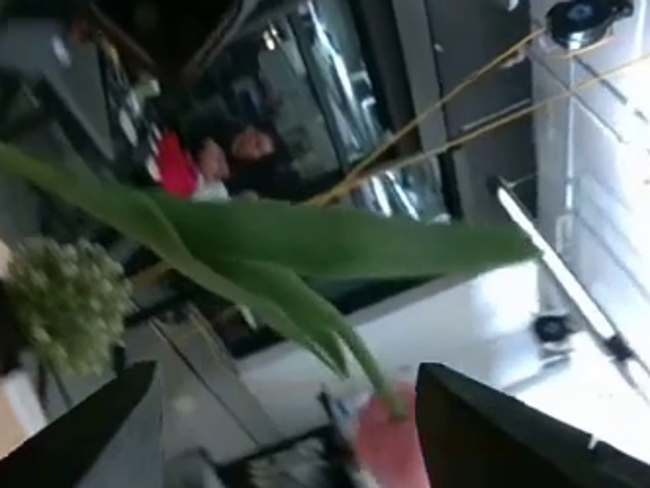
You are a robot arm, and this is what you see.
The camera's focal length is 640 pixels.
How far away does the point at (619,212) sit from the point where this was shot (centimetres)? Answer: 392.7 centimetres
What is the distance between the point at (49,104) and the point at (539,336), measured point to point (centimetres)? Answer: 441.0 centimetres
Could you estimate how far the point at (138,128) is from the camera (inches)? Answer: 99.7 inches
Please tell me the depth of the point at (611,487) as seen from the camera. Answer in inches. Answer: 2.6 inches
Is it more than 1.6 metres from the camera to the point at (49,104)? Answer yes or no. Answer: no
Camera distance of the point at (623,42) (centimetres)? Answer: 338.1 centimetres
